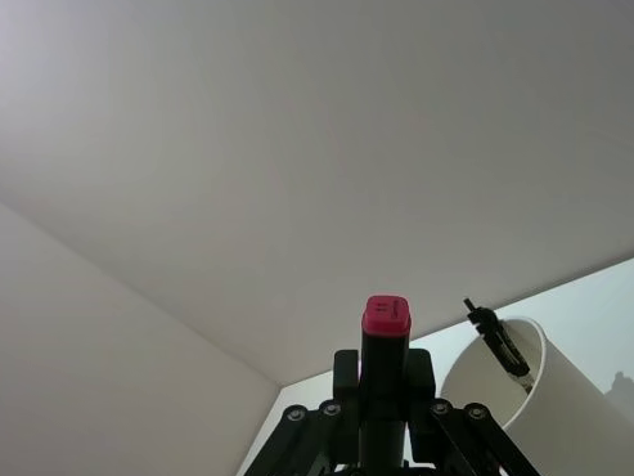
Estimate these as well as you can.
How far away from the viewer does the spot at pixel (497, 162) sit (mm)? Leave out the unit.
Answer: 415
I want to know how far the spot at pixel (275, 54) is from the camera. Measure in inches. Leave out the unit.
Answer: 17.1
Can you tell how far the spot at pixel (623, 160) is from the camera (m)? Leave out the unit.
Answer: 0.363
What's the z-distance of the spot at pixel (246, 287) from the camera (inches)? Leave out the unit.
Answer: 31.0
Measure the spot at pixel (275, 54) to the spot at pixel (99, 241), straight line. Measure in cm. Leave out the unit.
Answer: 58.9
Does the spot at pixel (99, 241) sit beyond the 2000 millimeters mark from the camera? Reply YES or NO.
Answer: NO.
